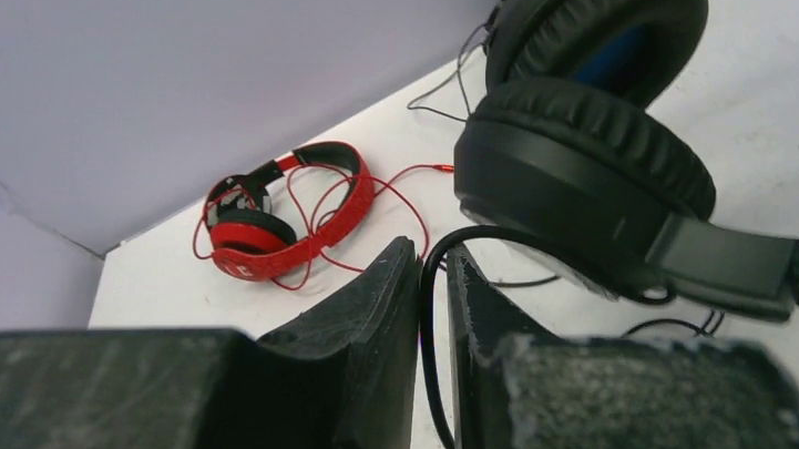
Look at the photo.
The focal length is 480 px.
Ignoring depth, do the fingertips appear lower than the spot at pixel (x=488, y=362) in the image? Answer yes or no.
No.
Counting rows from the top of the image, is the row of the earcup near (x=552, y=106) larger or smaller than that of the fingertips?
The row number is smaller for the earcup near (x=552, y=106).
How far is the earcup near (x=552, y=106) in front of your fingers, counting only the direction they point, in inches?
About 1.5 in, forward only.
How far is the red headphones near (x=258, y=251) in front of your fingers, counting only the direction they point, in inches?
About 7.2 in, forward only.
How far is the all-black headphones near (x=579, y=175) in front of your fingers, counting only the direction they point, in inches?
About 0.7 in, forward only.
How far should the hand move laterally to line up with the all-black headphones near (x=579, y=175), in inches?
I'd say 1.8 in right.
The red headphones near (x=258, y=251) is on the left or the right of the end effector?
Pretty sure it's left.
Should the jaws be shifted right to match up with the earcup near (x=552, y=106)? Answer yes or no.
Yes.
